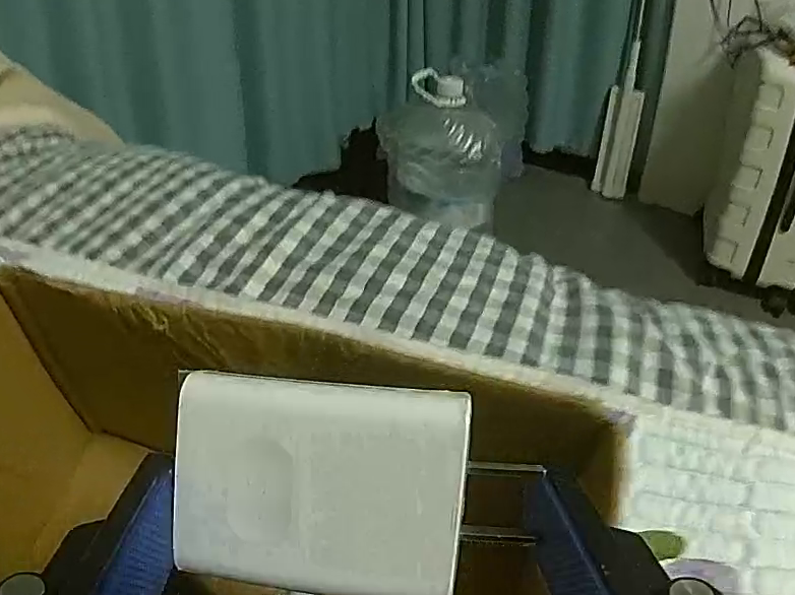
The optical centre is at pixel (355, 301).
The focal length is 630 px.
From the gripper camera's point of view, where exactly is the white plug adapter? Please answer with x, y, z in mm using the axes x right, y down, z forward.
(-6, 32, 101)
